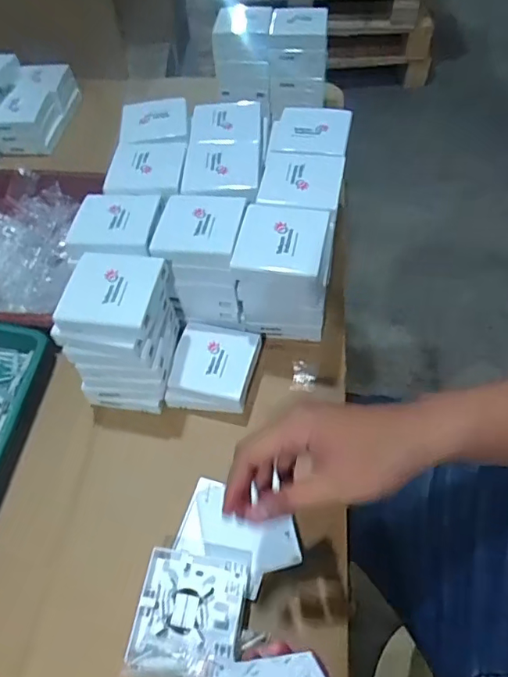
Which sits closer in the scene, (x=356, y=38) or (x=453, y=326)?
(x=453, y=326)

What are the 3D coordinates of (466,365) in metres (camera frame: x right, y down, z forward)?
(0.602, 0.074, 1.448)

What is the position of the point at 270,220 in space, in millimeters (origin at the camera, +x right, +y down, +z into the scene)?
(16, -119, 501)

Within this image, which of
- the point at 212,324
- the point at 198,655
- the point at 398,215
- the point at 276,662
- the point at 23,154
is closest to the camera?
the point at 276,662

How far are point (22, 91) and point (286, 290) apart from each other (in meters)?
0.611

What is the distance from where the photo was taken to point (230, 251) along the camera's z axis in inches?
18.99

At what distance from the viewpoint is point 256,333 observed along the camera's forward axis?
1.908 feet

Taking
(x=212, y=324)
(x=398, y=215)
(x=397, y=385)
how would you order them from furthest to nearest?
1. (x=398, y=215)
2. (x=397, y=385)
3. (x=212, y=324)

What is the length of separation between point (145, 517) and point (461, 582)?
325mm

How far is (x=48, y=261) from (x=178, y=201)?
0.782ft

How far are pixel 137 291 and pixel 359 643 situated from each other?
0.953 metres

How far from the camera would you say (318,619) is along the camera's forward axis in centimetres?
43.3

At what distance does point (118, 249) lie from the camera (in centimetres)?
49.3

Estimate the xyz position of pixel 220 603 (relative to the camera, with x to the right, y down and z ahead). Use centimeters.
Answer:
(-2.8, 22.0, 42.7)

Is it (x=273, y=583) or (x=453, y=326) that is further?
(x=453, y=326)

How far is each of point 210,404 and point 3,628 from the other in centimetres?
30.9

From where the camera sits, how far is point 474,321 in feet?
4.646

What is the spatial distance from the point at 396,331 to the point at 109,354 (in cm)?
111.6

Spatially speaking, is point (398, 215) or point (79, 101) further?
point (398, 215)

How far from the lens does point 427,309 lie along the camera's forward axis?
1430 mm

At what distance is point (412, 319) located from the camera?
1442 mm

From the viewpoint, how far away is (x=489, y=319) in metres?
1.413

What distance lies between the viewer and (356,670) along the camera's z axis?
3.370 feet
